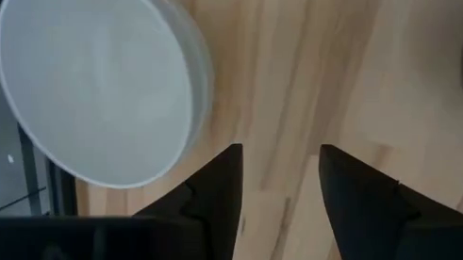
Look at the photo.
Do I correct left or right to get aligned with the single white bowl seen at column 97, row 77?
Left
what is distance of the single white bowl seen at column 97, row 77 to the camera
Around 24.7 centimeters
